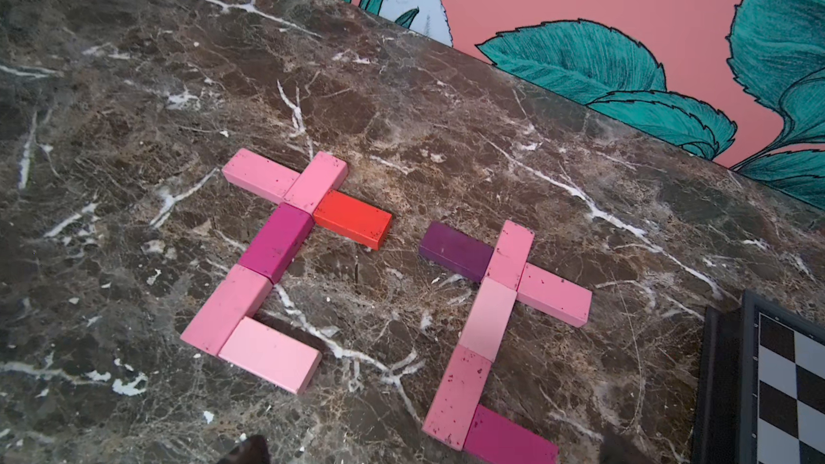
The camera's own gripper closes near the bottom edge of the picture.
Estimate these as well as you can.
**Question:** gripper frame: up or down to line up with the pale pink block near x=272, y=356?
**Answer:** Down

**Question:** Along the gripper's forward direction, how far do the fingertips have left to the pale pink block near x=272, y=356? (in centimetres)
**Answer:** Roughly 11.3 cm

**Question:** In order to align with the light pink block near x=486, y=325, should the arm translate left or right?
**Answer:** Right

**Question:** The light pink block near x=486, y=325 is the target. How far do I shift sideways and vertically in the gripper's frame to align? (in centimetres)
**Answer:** 4.1 cm to the right; 6.7 cm down

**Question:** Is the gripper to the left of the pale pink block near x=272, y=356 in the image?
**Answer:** No

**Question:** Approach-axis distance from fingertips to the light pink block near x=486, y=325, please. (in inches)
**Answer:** Roughly 5.8 in

